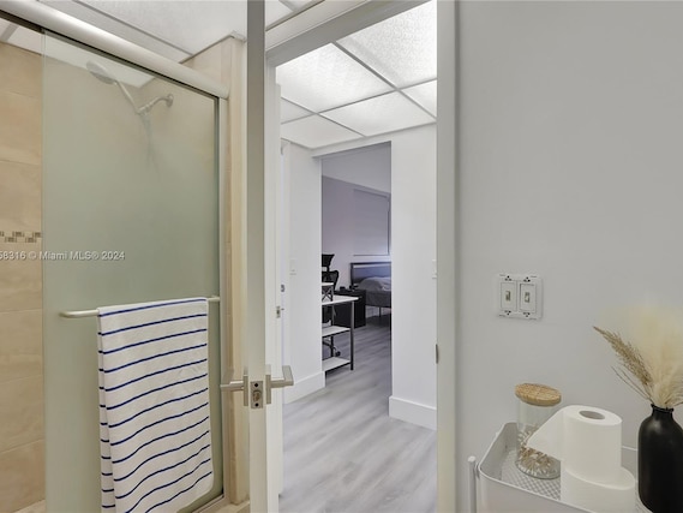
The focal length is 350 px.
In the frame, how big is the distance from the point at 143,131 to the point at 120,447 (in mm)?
1178

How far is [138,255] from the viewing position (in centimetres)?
144

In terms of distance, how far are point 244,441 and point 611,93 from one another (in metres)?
1.94

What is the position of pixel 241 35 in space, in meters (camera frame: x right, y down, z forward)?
(-0.46, -1.03, 1.67)

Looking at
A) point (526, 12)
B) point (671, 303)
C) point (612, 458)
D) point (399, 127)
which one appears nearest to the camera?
point (612, 458)

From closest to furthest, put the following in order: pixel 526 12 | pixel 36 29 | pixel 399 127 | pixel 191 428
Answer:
pixel 526 12, pixel 36 29, pixel 191 428, pixel 399 127

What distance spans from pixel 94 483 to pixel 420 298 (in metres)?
2.04

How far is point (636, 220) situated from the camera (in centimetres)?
78

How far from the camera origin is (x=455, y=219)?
3.32 feet

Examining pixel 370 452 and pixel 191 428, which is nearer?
pixel 191 428

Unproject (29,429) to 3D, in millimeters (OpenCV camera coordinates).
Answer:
(-1454, 807, 1718)

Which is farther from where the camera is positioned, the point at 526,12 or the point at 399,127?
the point at 399,127

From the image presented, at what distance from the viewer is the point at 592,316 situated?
83 centimetres

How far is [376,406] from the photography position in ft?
9.26

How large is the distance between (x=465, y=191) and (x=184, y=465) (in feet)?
5.06

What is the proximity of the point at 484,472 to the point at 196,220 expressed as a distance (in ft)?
4.76

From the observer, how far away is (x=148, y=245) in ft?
4.84

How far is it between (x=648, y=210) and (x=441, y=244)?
48cm

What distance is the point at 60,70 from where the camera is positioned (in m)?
1.21

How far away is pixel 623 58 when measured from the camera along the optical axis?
0.79 metres

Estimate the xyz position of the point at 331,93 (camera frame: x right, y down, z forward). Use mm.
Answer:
(-51, -939, 2041)

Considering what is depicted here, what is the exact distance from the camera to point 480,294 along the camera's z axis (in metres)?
0.99

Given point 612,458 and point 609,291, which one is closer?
point 612,458
